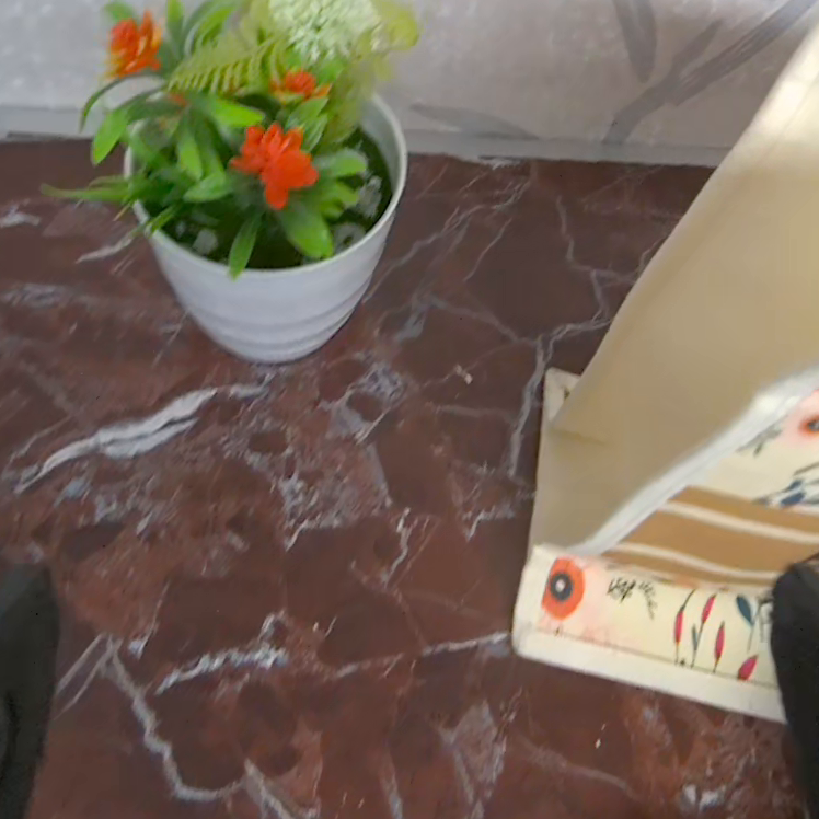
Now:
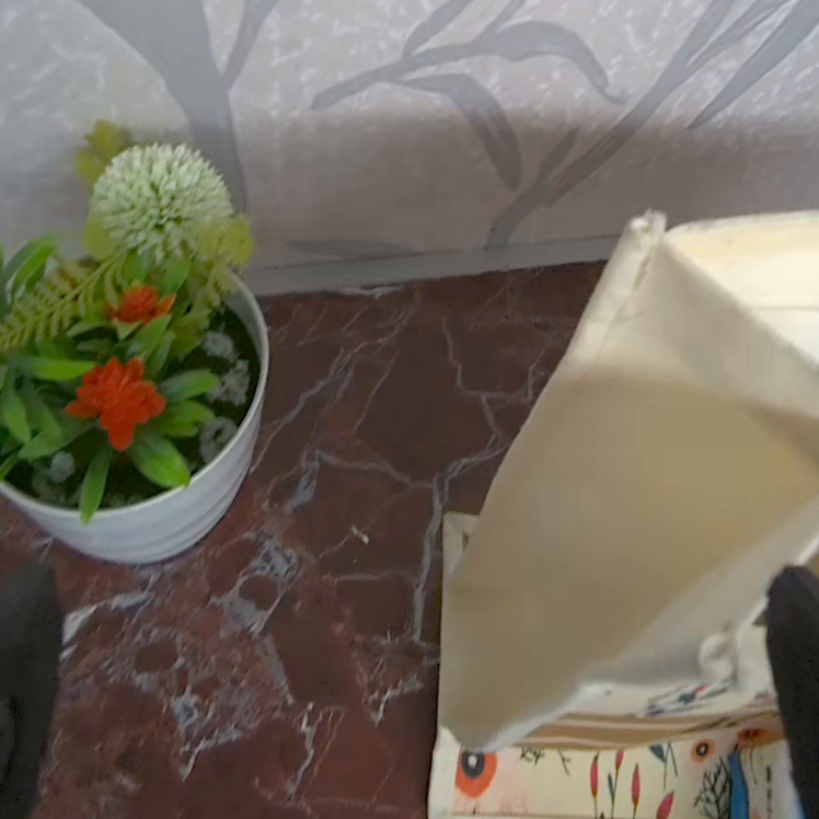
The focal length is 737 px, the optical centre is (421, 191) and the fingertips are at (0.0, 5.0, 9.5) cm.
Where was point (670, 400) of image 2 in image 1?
out of view
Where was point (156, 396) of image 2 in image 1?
[309, 168]
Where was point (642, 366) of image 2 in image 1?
out of view
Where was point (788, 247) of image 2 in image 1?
out of view
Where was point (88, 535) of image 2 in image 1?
[229, 301]
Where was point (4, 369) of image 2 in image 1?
[178, 115]
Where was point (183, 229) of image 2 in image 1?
[338, 33]
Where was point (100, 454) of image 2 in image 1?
[254, 213]
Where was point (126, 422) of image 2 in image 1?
[282, 184]
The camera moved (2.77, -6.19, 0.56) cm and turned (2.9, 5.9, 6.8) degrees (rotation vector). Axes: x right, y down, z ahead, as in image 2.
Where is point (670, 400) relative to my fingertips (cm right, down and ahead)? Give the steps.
Match in image 1: out of view, so can't triangulate
Depth ≈ 19.9 cm
Right of the camera ≈ 6.7 cm
Down from the camera ≈ 5.3 cm
From the fingertips = (right, down, depth) − fingertips = (6.7, 5.3, 19.9) − (0.0, 5.0, 9.5) = (6.7, 0.3, 10.4) cm
Between the fingers? no
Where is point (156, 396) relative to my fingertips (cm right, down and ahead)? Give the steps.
Match in image 1: (309, 168)
Lens distortion: small, but non-square pixels can throw off triangulation
Depth ≈ 28.6 cm
Right of the camera ≈ -10.3 cm
Down from the camera ≈ 7.5 cm
From the fingertips = (right, down, depth) − fingertips = (-10.3, 7.5, 28.6) − (0.0, 5.0, 9.5) = (-10.3, 2.5, 19.1) cm
Between the fingers? no
